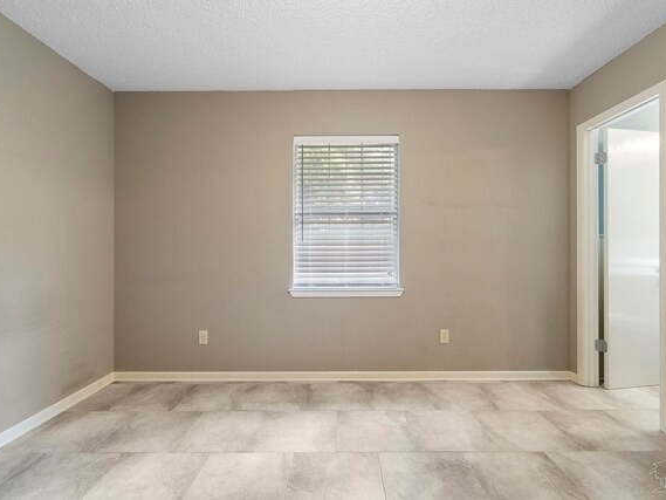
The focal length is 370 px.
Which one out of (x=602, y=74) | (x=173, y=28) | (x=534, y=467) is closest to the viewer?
(x=534, y=467)

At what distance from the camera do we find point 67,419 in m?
2.57

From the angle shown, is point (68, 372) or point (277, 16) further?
point (68, 372)

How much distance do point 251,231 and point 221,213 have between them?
302 millimetres

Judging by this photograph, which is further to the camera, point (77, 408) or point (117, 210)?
point (117, 210)

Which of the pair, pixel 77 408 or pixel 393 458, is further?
pixel 77 408

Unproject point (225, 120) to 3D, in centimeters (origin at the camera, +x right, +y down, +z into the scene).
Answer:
(-95, -115, 330)

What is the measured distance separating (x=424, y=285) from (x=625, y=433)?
1649 millimetres

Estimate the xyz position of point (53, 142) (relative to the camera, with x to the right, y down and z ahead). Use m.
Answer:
(-1.98, -0.76, 2.66)

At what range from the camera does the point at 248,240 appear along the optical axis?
3.29 metres

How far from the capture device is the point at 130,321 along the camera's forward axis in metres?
3.33

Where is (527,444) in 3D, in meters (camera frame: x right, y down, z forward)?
(1.15, 1.15, 2.16)

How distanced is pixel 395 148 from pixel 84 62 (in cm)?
253

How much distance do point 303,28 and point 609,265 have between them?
295 cm

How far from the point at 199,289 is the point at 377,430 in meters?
1.93

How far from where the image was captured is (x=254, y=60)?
2767 millimetres

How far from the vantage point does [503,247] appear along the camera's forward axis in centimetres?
325

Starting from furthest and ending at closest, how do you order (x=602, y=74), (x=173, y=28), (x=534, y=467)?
(x=602, y=74) → (x=173, y=28) → (x=534, y=467)

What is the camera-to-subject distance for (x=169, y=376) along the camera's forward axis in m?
3.30

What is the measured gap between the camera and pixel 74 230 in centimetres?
286

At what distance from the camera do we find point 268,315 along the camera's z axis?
330cm

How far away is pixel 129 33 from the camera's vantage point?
2.44 meters

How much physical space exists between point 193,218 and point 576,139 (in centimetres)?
339
